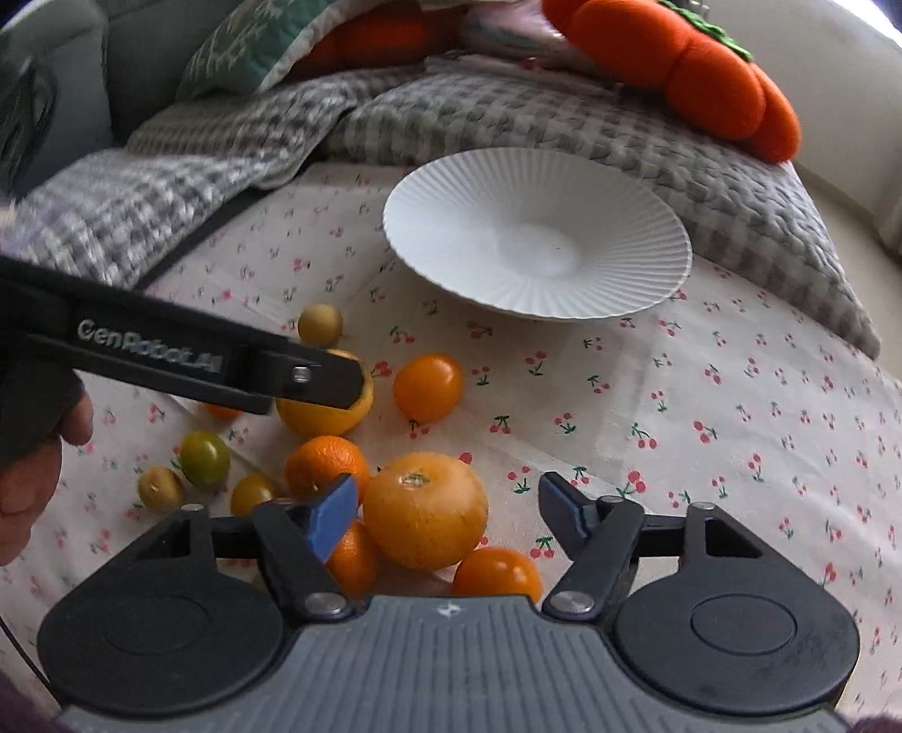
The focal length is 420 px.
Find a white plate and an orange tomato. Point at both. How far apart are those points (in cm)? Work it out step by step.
White plate: at (480, 186), depth ≈ 31.1 cm
Orange tomato: at (429, 388), depth ≈ 20.4 cm
Gap in the image plane ≈ 16.4 cm
Depth gap = 31.1 − 20.4 = 10.7 cm
Total distance = √(gap in the image plane² + depth gap²) = √(16.4² + 10.7²) = 19.6 cm
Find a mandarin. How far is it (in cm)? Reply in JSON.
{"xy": [326, 466], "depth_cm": 17.2}
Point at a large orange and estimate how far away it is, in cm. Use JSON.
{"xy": [426, 511], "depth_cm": 15.2}
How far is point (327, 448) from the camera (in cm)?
17.6
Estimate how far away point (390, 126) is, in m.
0.361
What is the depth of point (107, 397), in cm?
23.2
